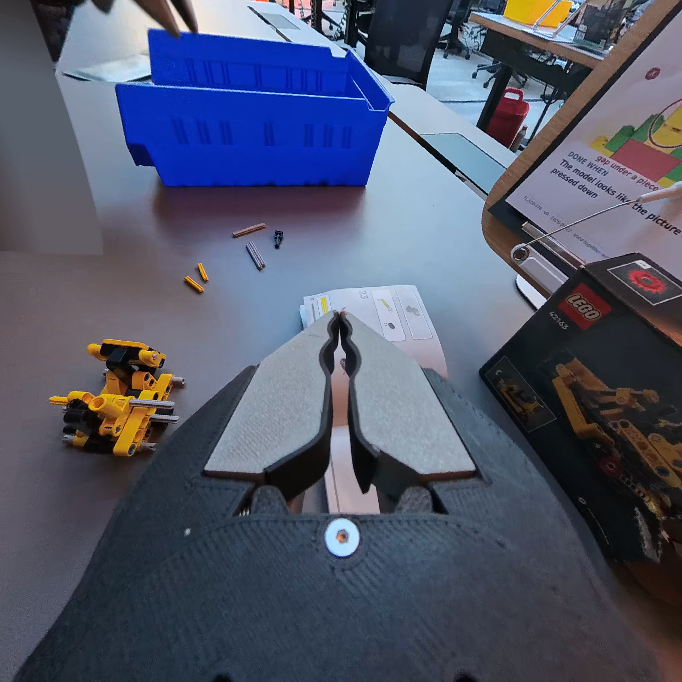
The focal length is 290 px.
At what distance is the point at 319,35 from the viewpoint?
3.364 feet

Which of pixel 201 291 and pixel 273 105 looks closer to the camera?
pixel 201 291

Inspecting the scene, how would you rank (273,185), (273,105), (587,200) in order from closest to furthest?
(587,200), (273,105), (273,185)

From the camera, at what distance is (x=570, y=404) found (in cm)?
18.0

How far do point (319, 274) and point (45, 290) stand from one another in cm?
24.3

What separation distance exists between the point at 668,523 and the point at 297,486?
20.9 cm

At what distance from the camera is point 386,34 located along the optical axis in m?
1.215

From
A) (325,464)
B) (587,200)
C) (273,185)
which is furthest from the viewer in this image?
(273,185)

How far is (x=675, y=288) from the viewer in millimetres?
145

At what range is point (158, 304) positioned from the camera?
255 mm

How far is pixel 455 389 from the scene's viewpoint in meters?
0.240

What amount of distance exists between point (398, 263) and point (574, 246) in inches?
6.15

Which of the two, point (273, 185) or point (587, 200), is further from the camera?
point (273, 185)

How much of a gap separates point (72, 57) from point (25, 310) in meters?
0.720

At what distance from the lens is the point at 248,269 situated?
292mm

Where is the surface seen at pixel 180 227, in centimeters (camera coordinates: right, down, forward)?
(-17.8, -12.6, 31.8)

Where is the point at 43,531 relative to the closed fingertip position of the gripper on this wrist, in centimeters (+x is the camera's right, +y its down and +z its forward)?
(-16.6, 12.1, 0.7)

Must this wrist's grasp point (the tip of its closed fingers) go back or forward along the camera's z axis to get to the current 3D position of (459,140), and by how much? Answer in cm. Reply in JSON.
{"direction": "forward", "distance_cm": 39.4}

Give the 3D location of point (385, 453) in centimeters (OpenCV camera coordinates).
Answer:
(1.1, 2.7, 6.8)

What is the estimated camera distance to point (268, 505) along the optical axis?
57 millimetres

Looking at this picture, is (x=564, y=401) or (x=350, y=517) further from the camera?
(x=564, y=401)

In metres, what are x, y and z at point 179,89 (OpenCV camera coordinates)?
(-0.155, -0.241, 0.275)

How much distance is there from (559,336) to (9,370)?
37.6 centimetres

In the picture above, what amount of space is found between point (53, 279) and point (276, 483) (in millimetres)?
324

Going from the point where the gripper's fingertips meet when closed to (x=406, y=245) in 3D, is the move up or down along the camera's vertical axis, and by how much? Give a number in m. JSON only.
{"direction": "up", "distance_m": 0.101}

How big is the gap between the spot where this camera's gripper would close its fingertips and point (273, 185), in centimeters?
31.4

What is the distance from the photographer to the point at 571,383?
0.575 ft
